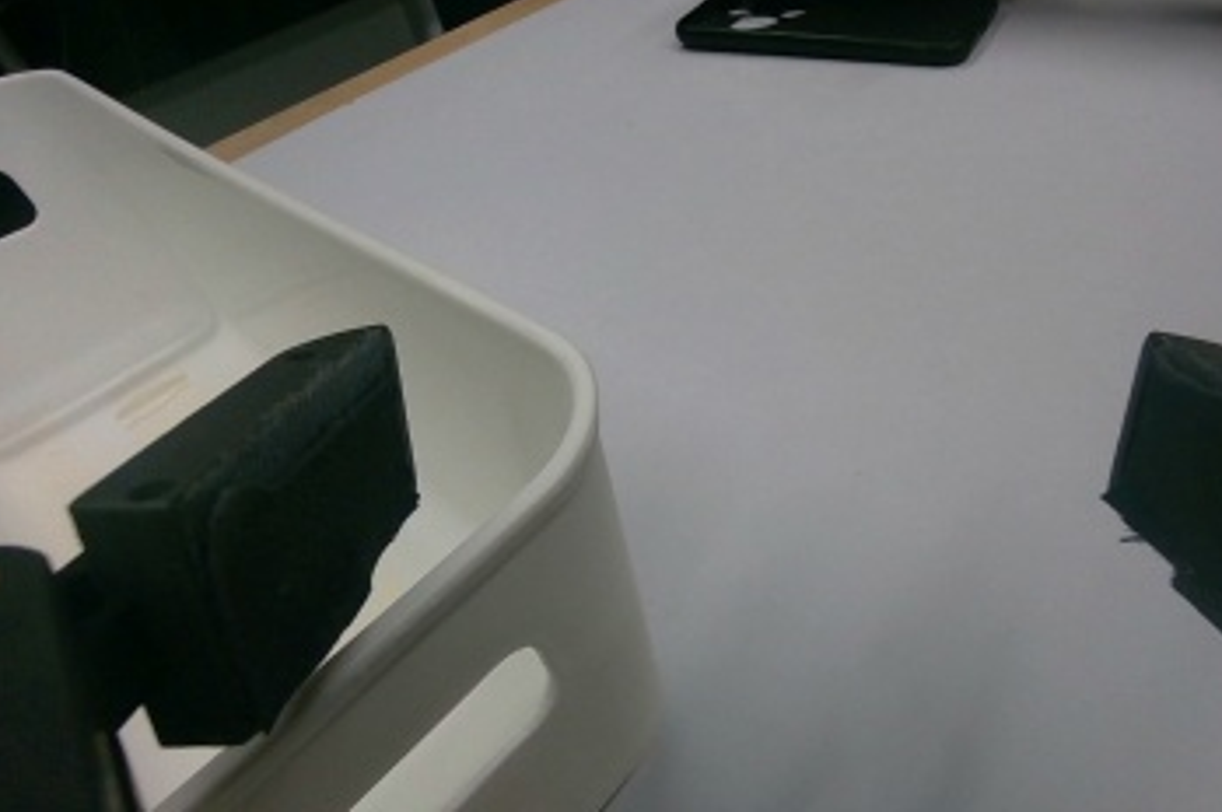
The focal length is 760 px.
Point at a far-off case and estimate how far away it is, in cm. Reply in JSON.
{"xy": [842, 26], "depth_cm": 41.0}
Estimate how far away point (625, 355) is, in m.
0.25
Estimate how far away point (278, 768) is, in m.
0.07
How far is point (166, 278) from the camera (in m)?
0.27
